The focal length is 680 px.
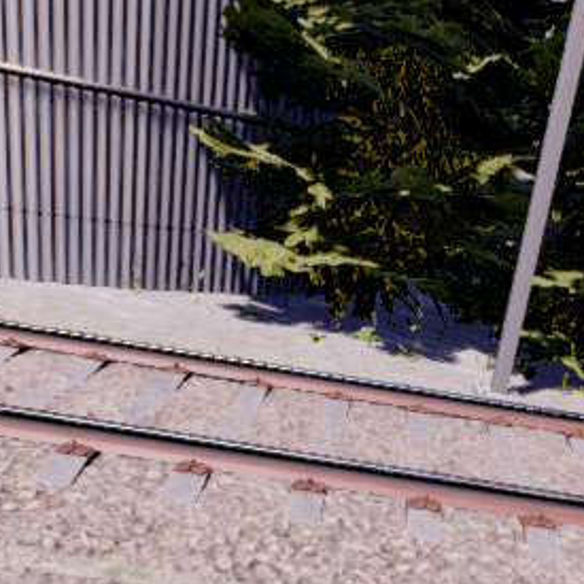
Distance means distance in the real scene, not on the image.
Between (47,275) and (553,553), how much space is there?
9091 mm

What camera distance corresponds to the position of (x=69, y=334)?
22.6ft

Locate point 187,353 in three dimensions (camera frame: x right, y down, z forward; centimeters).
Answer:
(-96, 64, 672)

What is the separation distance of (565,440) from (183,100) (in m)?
7.87

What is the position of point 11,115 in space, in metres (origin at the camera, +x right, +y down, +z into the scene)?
(-3.71, -2.22, 10.71)

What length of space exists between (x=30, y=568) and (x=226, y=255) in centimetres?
875

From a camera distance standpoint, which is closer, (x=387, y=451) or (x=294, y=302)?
(x=387, y=451)

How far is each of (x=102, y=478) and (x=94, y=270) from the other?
730 centimetres

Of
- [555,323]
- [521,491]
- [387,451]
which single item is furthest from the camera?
[555,323]

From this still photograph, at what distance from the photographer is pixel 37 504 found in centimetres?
407

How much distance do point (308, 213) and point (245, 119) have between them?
2198 millimetres

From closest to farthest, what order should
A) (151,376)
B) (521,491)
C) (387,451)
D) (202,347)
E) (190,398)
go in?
1. (521,491)
2. (387,451)
3. (190,398)
4. (151,376)
5. (202,347)

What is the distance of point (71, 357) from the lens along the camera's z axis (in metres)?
6.88

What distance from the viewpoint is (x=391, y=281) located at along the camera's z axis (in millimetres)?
10672

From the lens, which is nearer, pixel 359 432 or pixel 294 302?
pixel 359 432

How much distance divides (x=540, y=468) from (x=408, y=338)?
5300mm

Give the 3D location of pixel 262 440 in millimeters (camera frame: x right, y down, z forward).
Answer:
(-223, 1185, 5294)

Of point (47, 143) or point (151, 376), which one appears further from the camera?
point (47, 143)

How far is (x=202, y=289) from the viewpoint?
1203 cm

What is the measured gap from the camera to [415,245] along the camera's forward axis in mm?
9758

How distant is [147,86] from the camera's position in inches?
438

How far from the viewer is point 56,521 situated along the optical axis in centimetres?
394

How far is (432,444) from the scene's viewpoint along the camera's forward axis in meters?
5.61
